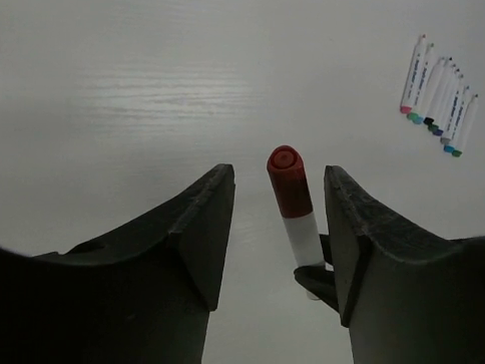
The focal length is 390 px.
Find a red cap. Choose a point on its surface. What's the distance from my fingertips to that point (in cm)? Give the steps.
Where the fingertips would meet: at (278, 171), depth ≈ 14.9 cm
Red cap: at (285, 165), depth ≈ 13.9 cm
Ahead = object depth − fingertip depth = 13.9 − 14.9 = -1.0 cm
Right of the fingertips ≈ 0.3 cm
Down from the fingertips ≈ -0.3 cm
Straight-line distance = √(ahead² + right² + down²) = √((-1.0)² + 0.3² + (-0.3)²) = 1.1 cm
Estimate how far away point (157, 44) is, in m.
0.29
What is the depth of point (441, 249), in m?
0.07
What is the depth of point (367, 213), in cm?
9.6
